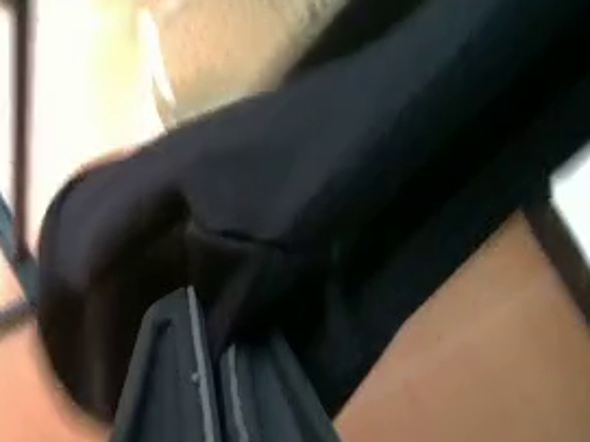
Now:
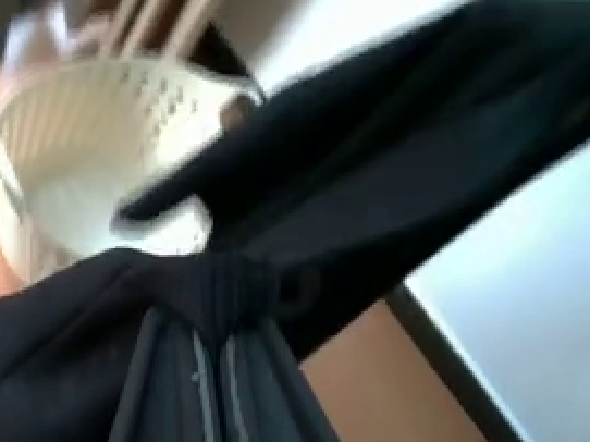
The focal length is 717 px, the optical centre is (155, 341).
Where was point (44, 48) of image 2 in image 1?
out of view
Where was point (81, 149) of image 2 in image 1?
[241, 72]
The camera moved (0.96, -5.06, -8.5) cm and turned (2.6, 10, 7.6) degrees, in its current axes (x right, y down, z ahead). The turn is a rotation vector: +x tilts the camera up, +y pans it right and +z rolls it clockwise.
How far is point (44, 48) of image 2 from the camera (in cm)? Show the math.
Match in image 1: out of view, so can't triangulate
Estimated depth ≈ 160.1 cm
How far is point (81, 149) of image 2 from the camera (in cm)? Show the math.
Match in image 1: (241, 72)
Lens distortion: small
With the camera's turn undone = (241, 72) rotated by (-2.6, -10, -7.6) degrees = (82, 108)
Parallax in y = 108 - 149 = -41 px
Pixels from centre = 108 - 341 = -233 px
Depth = (focal length · move down - pixels from centre · move ahead) / parallax = (717 · (-5.06) - (-233) · (-8.5)) / (-41) = (-3628.02 - 1980.5) / (-41) = -5608.52 / (-41) = 136.8 cm
